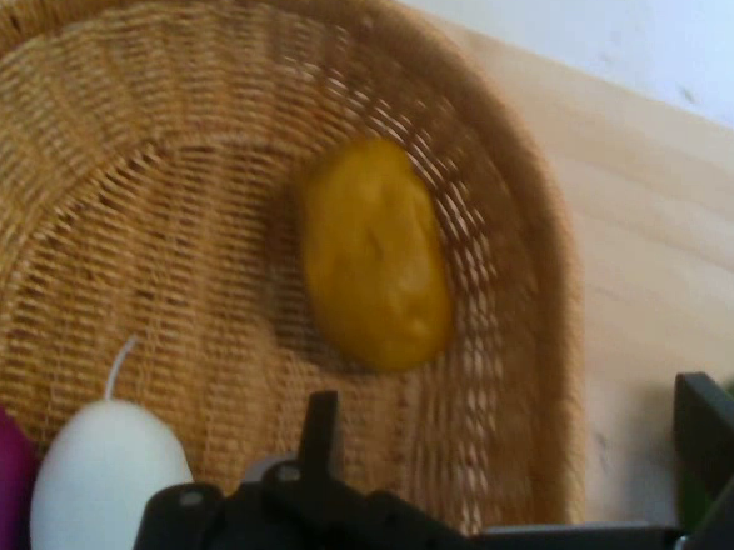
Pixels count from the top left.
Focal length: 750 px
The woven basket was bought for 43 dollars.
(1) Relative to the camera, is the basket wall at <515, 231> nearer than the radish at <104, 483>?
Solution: no
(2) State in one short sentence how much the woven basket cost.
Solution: The woven basket cost 43 dollars.
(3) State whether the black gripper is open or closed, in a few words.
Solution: It is open.
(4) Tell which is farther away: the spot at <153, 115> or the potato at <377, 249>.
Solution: spot at <153, 115>
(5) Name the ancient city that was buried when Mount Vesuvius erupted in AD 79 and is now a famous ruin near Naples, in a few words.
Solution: Pompeii, in Roman Italy
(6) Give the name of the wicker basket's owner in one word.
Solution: Unknown
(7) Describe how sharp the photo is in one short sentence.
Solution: The photo is somewhat blurry, with soft detail throughout.
